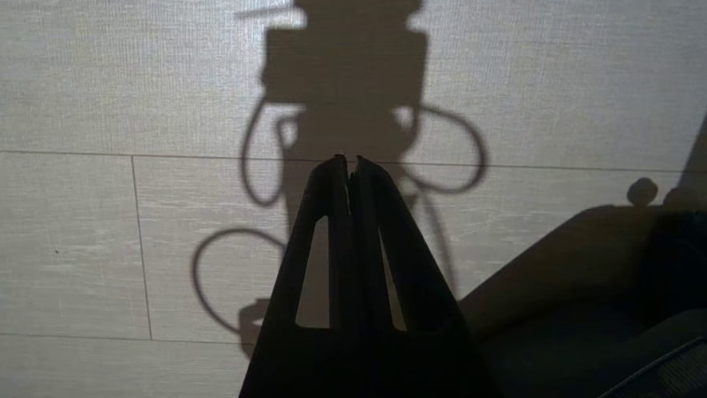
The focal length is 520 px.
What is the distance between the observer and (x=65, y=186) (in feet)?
1.44

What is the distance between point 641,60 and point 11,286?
1.962 ft

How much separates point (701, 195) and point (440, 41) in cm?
27.7

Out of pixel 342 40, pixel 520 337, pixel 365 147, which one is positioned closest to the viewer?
pixel 342 40

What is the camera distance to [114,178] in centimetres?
43.9

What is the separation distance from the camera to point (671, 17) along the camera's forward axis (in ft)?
1.40

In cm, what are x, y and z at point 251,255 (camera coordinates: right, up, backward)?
(-9.6, -5.3, -47.6)

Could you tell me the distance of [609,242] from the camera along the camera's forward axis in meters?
0.50

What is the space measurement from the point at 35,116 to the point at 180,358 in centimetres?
27.3

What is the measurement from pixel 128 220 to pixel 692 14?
1.629ft

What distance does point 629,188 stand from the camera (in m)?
0.48

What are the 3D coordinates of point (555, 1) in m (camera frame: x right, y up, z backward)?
(0.155, 0.153, -0.414)

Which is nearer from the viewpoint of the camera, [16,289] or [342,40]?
[342,40]

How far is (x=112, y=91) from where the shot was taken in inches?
16.17

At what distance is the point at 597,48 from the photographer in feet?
1.41

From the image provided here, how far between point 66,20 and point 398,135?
0.933ft

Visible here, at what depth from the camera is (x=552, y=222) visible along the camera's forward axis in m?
0.49

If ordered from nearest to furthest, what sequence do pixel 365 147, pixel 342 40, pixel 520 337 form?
pixel 342 40 < pixel 365 147 < pixel 520 337

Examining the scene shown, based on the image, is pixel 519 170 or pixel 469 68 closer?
pixel 469 68

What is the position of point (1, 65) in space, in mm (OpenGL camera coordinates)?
(-289, 110, -396)

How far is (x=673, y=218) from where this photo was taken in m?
0.49

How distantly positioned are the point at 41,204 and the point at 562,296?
49.6cm

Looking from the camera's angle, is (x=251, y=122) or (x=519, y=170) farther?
(x=519, y=170)
